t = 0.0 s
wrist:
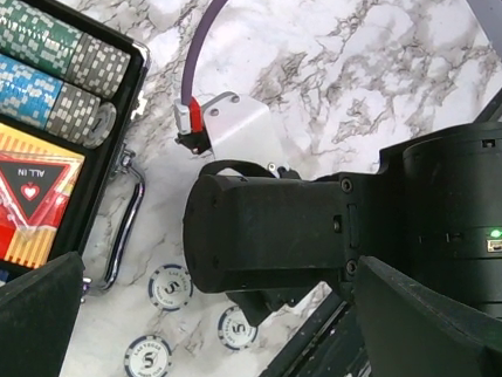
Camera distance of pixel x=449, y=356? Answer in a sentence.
Seen from the camera, pixel x=449, y=356 lies at a depth of 8.4 centimeters.
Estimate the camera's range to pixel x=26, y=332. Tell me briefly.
Pixel x=26, y=332 lies at roughly 10.9 centimeters from the camera.
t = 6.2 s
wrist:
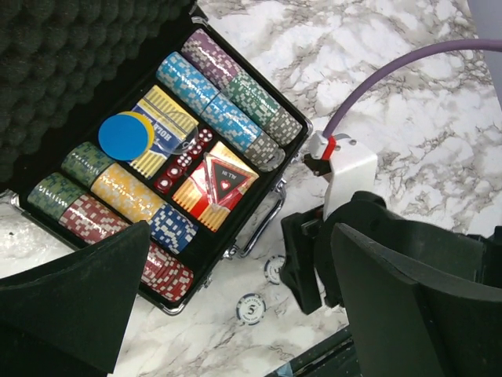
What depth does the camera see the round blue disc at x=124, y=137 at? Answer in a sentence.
The camera is separated from the round blue disc at x=124, y=137 by 33.0 centimeters.
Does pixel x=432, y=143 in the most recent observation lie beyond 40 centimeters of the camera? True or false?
True
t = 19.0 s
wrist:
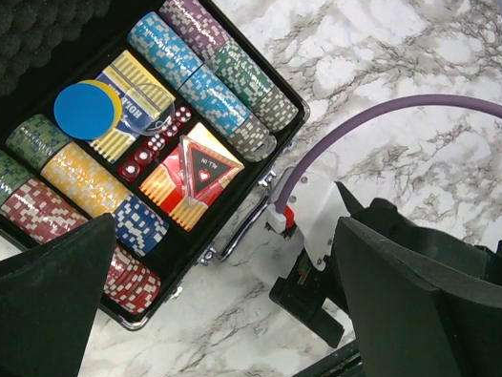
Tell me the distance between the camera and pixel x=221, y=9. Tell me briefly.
The photo places pixel x=221, y=9 at a depth of 42.5 centimeters.
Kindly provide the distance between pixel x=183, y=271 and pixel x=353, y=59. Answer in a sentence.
The real-world distance between pixel x=183, y=271 and pixel x=353, y=59 is approximately 35.6 centimeters.
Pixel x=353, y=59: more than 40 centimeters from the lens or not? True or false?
True
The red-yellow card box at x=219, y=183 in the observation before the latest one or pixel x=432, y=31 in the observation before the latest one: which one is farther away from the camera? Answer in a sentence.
Comparing the red-yellow card box at x=219, y=183 in the observation before the latest one with pixel x=432, y=31 in the observation before the latest one, the object at greater depth is pixel x=432, y=31 in the observation before the latest one.
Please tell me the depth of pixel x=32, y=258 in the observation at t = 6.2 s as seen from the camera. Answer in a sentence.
The distance between the lens and pixel x=32, y=258 in the observation at t = 6.2 s is 32.4 centimeters.
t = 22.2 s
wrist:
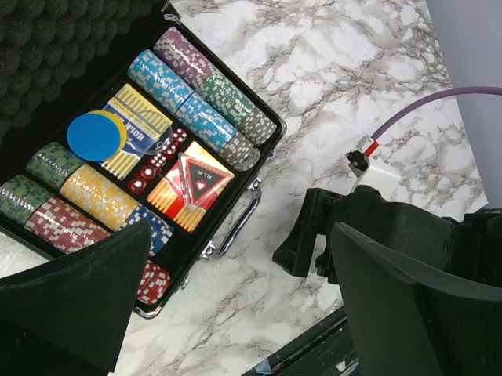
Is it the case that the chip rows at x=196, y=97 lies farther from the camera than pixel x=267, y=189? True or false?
False
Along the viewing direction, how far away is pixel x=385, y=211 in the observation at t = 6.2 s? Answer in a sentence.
From where the picture was taken, pixel x=385, y=211 in the observation at t = 6.2 s is about 16.5 centimeters away.
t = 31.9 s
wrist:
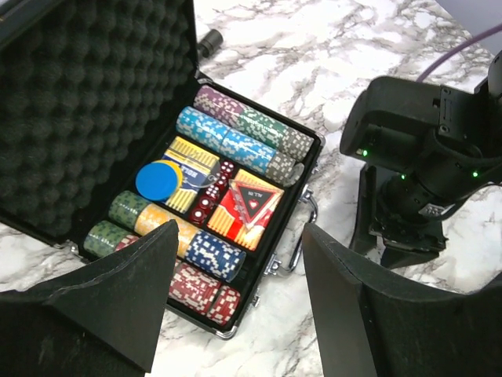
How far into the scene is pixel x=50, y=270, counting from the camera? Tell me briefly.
The z-distance from the camera to pixel x=50, y=270 is 36.0 centimeters.
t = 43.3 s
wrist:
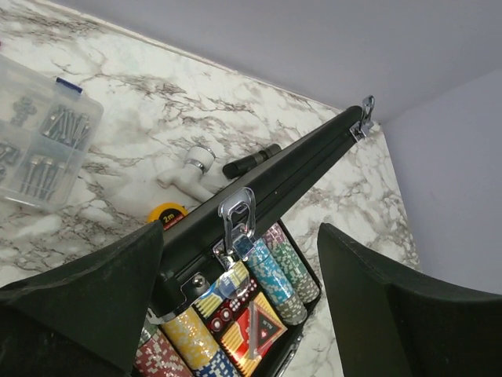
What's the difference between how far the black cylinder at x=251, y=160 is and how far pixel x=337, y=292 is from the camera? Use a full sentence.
The depth of the black cylinder at x=251, y=160 minus the depth of pixel x=337, y=292 comes out to 40.2 centimeters.
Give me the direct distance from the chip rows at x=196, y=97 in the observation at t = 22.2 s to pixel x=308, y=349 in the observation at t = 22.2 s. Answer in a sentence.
The direct distance between the chip rows at x=196, y=97 in the observation at t = 22.2 s and pixel x=308, y=349 in the observation at t = 22.2 s works out to 38.6 centimeters.
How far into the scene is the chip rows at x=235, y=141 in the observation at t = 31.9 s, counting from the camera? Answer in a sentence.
Along the camera's viewing axis, the chip rows at x=235, y=141 in the observation at t = 31.9 s is 40.6 centimeters out.
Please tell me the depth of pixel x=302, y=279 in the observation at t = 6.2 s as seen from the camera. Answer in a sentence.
Pixel x=302, y=279 in the observation at t = 6.2 s sits 29.0 centimeters from the camera.
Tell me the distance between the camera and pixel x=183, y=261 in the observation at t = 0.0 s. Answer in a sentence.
The distance from the camera to pixel x=183, y=261 in the observation at t = 0.0 s is 40.3 centimeters.
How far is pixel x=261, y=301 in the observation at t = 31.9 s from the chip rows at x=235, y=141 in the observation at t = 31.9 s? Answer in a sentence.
The straight-line distance between pixel x=261, y=301 in the observation at t = 31.9 s and the chip rows at x=235, y=141 in the observation at t = 31.9 s is 20.5 centimeters.
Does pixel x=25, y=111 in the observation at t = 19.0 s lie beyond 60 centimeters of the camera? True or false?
False
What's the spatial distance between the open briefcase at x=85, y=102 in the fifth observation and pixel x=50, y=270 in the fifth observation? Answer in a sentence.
The distance separating the open briefcase at x=85, y=102 in the fifth observation and pixel x=50, y=270 in the fifth observation is roughly 21.0 centimeters.
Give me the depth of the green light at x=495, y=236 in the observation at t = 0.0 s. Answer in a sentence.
In camera coordinates, the green light at x=495, y=236 in the observation at t = 0.0 s has a depth of 17.6 centimeters.
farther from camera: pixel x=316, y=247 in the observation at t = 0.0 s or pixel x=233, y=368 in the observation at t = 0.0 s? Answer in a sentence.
Of pixel x=316, y=247 in the observation at t = 0.0 s and pixel x=233, y=368 in the observation at t = 0.0 s, the one farther from the camera is pixel x=233, y=368 in the observation at t = 0.0 s.
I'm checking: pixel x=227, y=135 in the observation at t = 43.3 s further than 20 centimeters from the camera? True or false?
True
